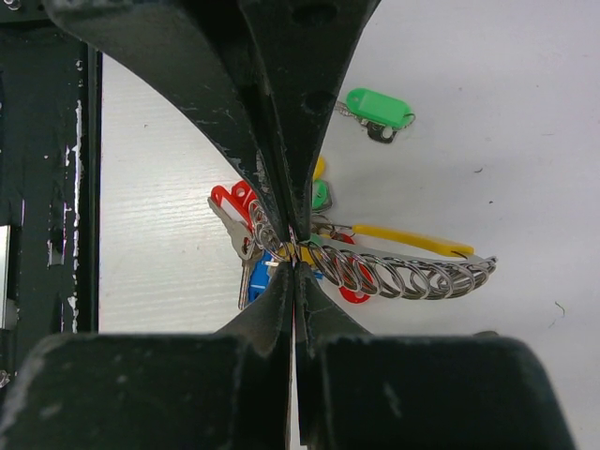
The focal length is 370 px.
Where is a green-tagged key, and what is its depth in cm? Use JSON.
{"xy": [378, 112], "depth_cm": 25.9}
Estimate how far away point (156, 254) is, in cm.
24.8
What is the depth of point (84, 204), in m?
0.26
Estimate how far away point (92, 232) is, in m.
0.25
